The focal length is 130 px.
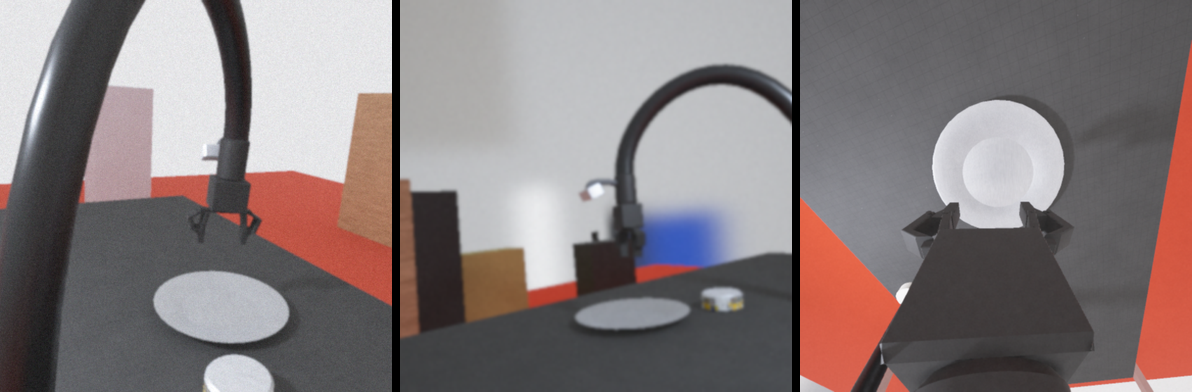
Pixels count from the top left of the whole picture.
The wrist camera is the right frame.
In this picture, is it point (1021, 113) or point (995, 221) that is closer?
point (1021, 113)

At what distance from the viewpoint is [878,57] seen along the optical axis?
0.20 m

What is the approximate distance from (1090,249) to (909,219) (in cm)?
44.1

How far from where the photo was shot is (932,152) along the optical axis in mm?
249

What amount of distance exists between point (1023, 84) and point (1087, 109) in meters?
0.11

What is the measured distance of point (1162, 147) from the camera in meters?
0.24

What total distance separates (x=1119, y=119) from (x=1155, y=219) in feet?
0.81

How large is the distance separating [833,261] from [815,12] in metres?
2.01

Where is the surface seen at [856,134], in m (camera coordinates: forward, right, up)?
(0.238, -0.246, 0.110)

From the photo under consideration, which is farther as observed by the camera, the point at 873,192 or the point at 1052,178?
the point at 873,192

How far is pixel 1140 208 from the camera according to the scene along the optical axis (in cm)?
29.1

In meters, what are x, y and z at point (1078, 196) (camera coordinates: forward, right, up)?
(0.281, 0.172, -0.001)

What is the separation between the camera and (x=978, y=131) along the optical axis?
22.8 cm

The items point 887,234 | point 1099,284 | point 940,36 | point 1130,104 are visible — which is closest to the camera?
point 940,36

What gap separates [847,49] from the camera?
196 mm

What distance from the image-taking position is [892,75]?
207 millimetres

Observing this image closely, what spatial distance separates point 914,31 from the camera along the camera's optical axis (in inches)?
7.41
